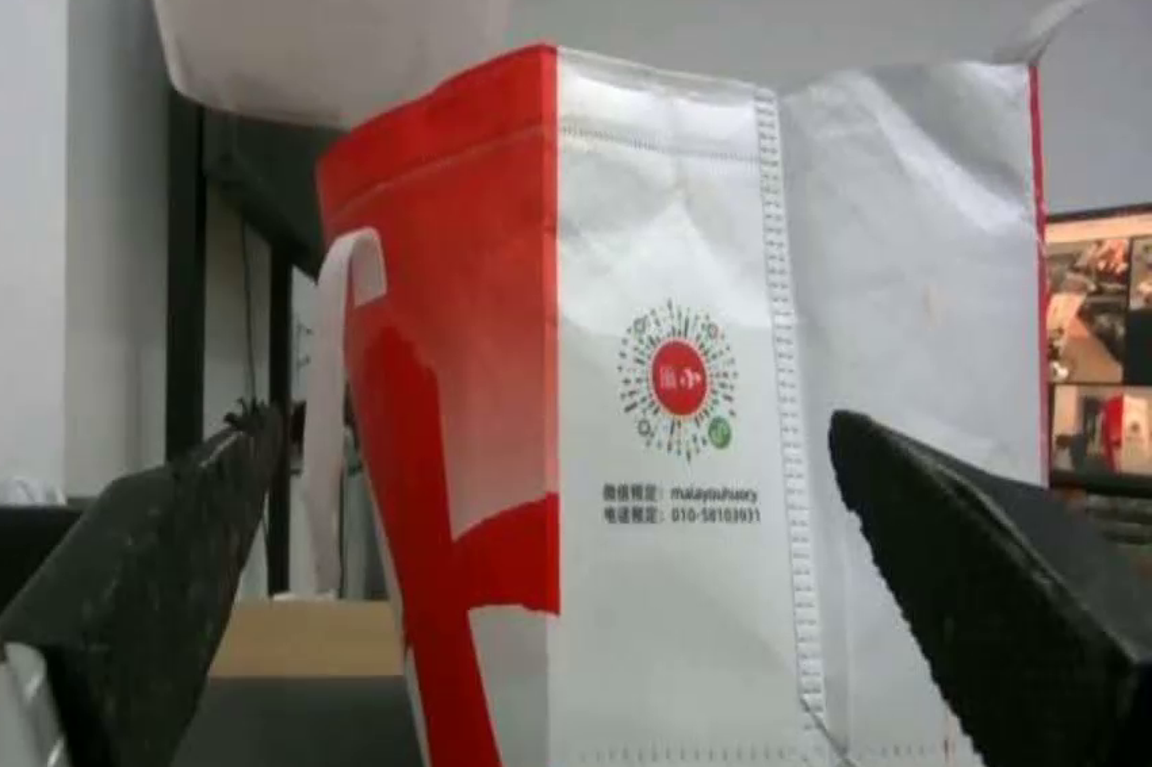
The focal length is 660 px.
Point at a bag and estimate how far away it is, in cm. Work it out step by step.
Pixel: (608, 292)
Endpoints: (309, 410), (1041, 428)
Size in the image = √((1041 - 309)² + (428 - 410)²) = 732 px
Physical size ≈ 29.3 cm
Depth = focal length × physical size / size in the image = 660 × 29.3 / 732 = 26.4 cm
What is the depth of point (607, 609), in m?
0.232
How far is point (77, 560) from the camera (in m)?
0.082
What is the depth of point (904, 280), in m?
0.247
